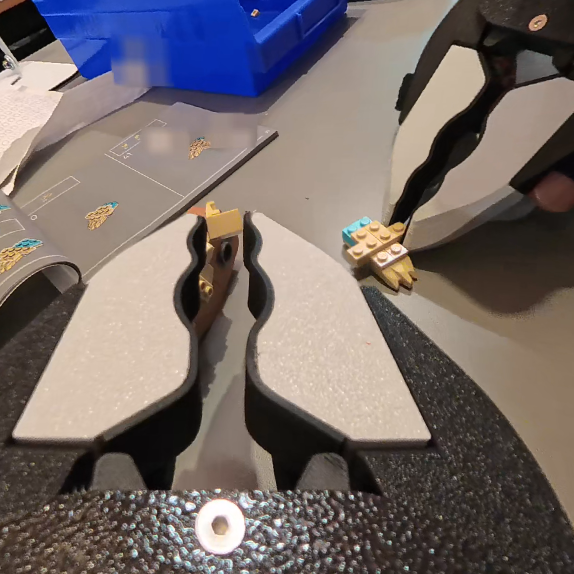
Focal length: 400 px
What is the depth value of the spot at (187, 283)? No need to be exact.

9 cm

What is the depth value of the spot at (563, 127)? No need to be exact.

16 cm

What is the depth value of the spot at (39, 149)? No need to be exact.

35 cm

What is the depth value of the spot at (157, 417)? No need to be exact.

7 cm

